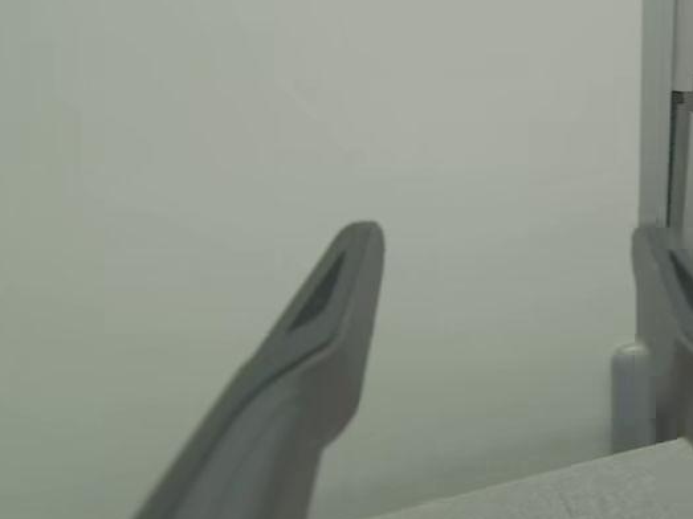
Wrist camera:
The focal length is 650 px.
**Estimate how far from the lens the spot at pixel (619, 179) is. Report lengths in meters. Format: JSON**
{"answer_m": 0.527}

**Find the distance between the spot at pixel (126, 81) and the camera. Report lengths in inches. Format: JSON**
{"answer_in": 19.8}

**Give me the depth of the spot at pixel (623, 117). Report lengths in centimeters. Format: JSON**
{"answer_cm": 50.2}

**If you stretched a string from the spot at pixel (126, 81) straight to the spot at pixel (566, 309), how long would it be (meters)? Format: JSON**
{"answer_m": 0.404}

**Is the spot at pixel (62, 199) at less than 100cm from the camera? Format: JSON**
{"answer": true}

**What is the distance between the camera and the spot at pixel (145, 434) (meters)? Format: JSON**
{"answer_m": 0.641}

